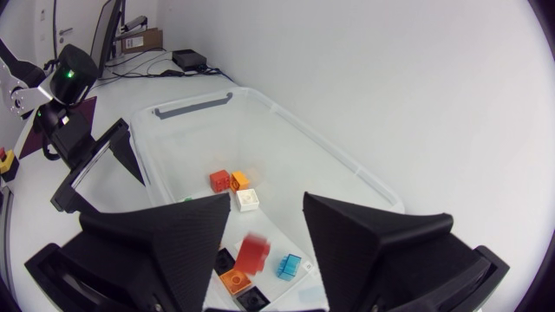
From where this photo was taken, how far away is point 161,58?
Looks like 95.6 centimetres.

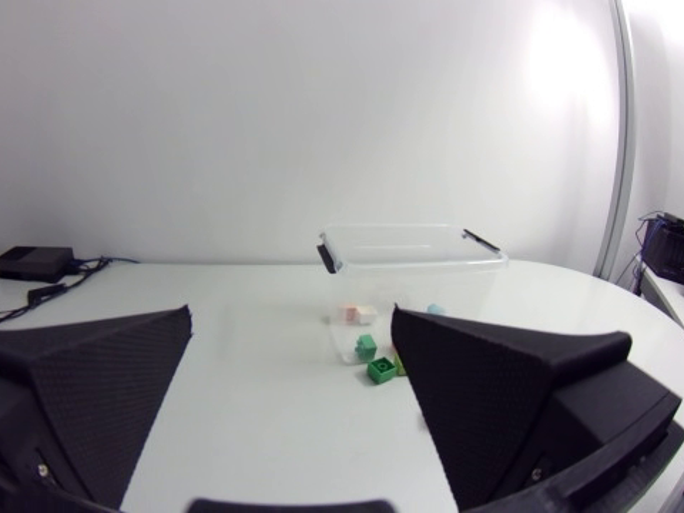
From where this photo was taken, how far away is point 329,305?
Looks like 65.7 centimetres.

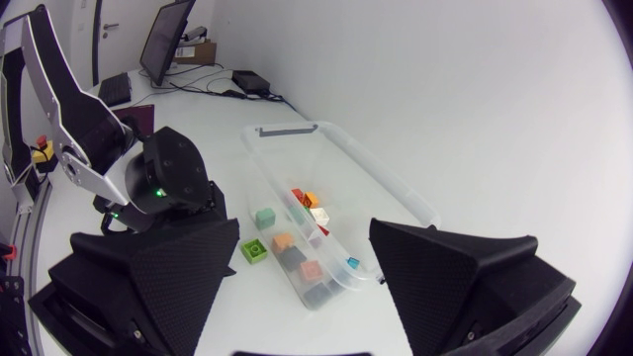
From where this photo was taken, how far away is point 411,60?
Looks like 48.7 centimetres.

